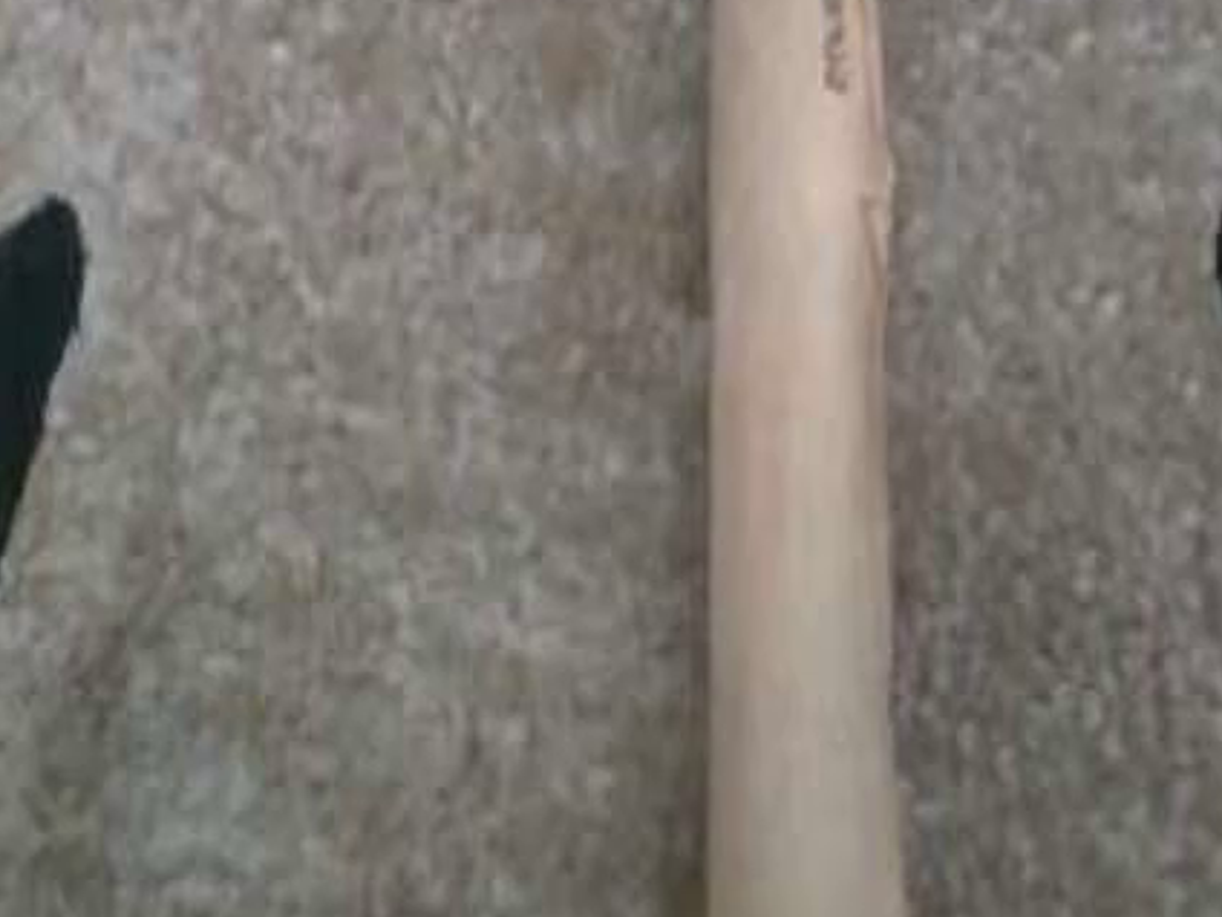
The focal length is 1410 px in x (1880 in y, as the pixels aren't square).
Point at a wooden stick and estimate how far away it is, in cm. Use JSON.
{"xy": [805, 880], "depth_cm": 11.4}
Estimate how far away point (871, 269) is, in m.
0.14
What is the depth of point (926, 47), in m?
0.17
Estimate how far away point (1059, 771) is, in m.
0.13
